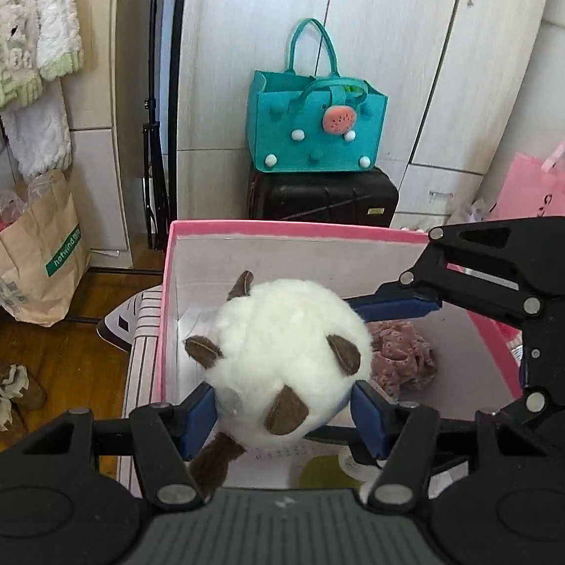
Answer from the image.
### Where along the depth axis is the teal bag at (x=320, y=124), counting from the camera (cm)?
72.1

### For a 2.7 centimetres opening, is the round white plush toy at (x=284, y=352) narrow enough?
Nope

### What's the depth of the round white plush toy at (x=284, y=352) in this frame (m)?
0.149

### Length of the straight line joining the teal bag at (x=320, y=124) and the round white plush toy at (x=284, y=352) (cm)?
70.1

